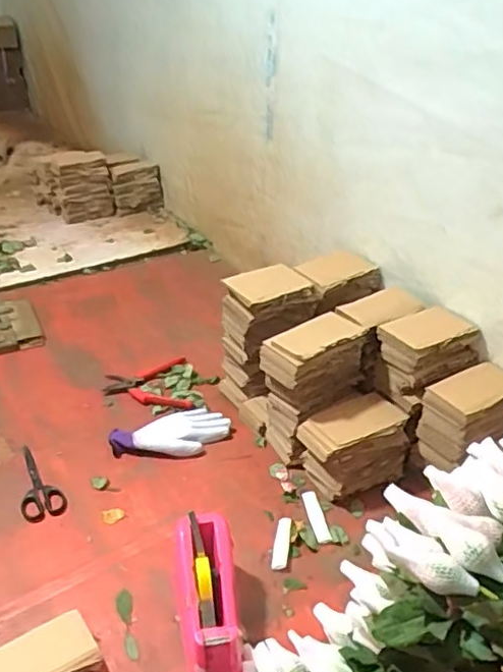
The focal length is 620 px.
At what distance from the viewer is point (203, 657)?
2.168 ft

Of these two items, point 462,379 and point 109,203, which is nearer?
point 462,379

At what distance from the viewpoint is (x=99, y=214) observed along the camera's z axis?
5.768ft

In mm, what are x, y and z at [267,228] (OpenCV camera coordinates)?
(36, -244, 1423)

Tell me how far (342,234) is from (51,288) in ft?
2.253

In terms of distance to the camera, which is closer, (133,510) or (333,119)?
(133,510)

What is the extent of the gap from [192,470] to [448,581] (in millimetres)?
549

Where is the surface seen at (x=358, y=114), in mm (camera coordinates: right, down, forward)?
(200, -412, 1179)

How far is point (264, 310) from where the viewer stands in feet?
3.377

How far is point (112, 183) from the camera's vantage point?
1.721 metres

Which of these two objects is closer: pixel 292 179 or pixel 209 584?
pixel 209 584

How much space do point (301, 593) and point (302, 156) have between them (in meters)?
0.915

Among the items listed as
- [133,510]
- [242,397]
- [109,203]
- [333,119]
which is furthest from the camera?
[109,203]

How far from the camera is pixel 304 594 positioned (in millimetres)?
837

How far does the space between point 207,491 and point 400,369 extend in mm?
361

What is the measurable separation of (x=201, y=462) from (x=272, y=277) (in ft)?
1.109

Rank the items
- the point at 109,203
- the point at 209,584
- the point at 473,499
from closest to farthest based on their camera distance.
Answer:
the point at 473,499
the point at 209,584
the point at 109,203

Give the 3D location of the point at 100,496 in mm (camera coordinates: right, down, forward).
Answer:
(-234, 249, 946)

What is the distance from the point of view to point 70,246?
1630 mm

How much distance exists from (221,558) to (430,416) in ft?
1.314

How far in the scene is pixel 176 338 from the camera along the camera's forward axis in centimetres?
137.7

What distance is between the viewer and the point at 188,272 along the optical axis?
156.7 centimetres

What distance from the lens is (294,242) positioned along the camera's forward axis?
128.3 centimetres
